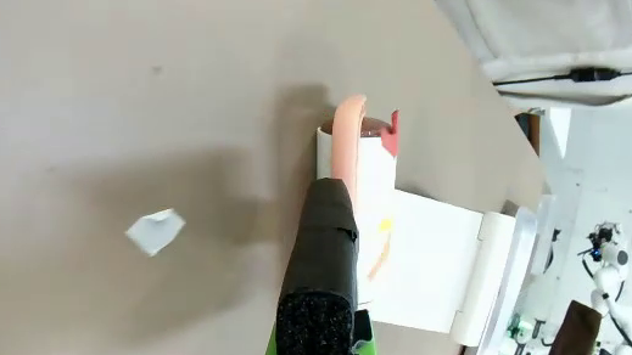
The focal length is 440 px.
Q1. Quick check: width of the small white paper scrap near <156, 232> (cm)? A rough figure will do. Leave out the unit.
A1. 2

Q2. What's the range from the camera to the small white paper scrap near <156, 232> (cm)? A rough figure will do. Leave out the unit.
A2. 18

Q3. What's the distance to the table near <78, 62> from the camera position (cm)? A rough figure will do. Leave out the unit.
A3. 14

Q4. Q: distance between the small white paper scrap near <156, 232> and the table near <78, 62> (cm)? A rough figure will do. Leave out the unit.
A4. 8

